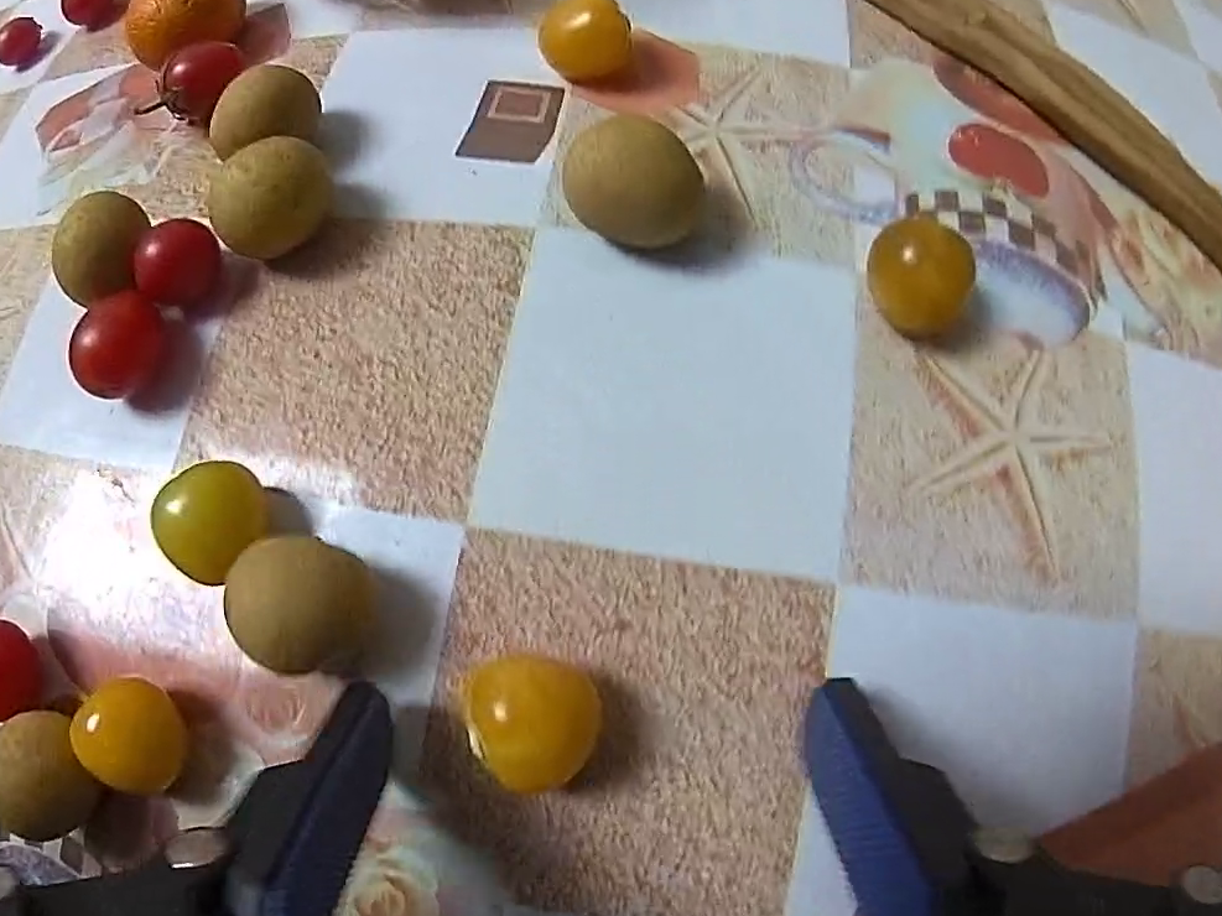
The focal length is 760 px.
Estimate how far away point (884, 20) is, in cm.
16.4
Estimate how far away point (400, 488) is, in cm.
13.7
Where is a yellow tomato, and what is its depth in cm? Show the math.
Location: (530, 721)
Opposite edges: (462, 723), (604, 723)
Size in the image = 604 - 462 = 142 px
Real size ~ 2.2 cm
Distance = focal length * real size / size in the image = 760 * 2.2 / 142 = 11.8 cm
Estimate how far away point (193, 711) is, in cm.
12.8
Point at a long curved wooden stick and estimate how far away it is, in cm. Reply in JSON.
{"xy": [1046, 90], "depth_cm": 14.6}
